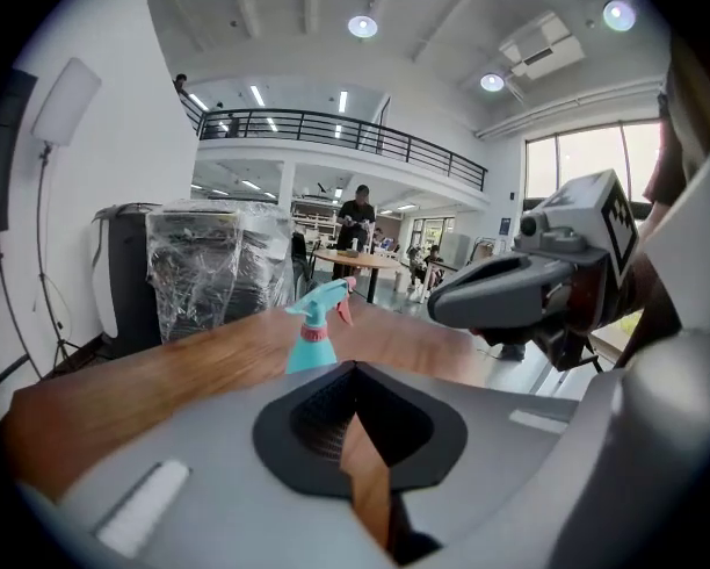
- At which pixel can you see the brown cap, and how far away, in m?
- I'd need a view that shows the brown cap, and this one doesn't.
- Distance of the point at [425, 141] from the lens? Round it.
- Roughly 3.2 metres from the viewpoint.
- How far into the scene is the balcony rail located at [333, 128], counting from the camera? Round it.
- The camera is 3.0 metres from the balcony rail located at [333, 128].
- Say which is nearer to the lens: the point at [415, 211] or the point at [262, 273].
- Should be the point at [262, 273].
